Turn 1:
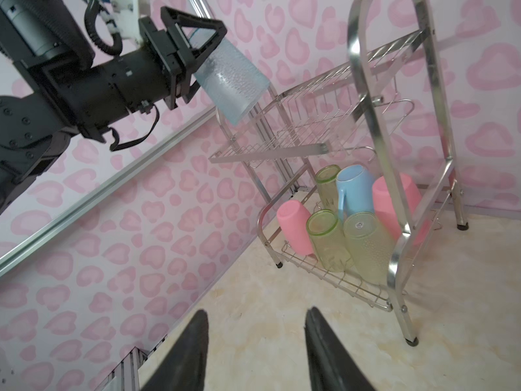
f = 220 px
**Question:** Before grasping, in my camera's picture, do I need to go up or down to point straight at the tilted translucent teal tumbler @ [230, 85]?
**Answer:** Up

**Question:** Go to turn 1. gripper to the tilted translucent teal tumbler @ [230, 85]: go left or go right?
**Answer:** Left

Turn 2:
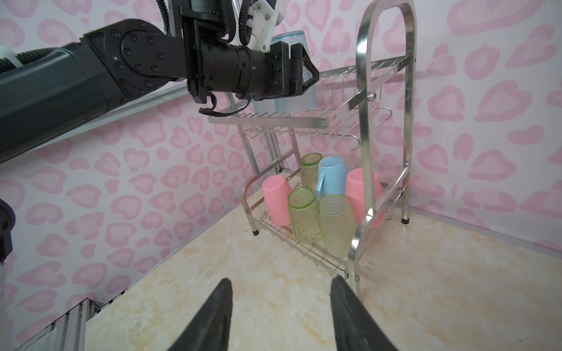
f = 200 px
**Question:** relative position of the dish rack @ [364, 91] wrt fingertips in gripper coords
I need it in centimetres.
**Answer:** Right: 10.0 centimeters; up: 6.8 centimeters; forward: 17.7 centimeters

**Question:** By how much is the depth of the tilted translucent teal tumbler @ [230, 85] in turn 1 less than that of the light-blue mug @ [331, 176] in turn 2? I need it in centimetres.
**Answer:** 16.1 centimeters

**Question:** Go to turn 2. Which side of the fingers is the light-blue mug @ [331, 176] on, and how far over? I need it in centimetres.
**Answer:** Right: 12.5 centimeters

